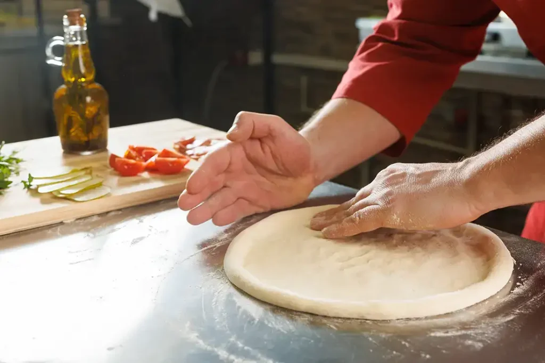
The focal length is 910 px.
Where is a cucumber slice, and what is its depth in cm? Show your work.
Position in the image: (61, 177)
Edge pixels: (32, 184), (91, 170)
Size in the image = √((91 - 32)² + (184 - 170)²) = 61 px
Physical size ≈ 8.3 cm
Distance from the camera = focal length × physical size / size in the image = 910 × 8.3 / 61 = 123.8 cm
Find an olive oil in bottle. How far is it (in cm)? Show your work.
Position in the image: (80, 93)
Edge pixels: (72, 9), (85, 153)
Size in the image = √((85 - 72)² + (153 - 9)²) = 145 px
Physical size ≈ 21.9 cm
Distance from the camera = focal length × physical size / size in the image = 910 × 21.9 / 145 = 137.4 cm
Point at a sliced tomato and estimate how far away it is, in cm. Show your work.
Position in the image: (171, 165)
Edge pixels: (155, 165), (188, 161)
Size in the image = √((188 - 155)² + (165 - 161)²) = 33 px
Physical size ≈ 4.8 cm
Distance from the camera = focal length × physical size / size in the image = 910 × 4.8 / 33 = 132.4 cm
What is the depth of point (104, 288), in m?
0.971
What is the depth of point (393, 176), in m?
1.061
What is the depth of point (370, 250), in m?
1.039
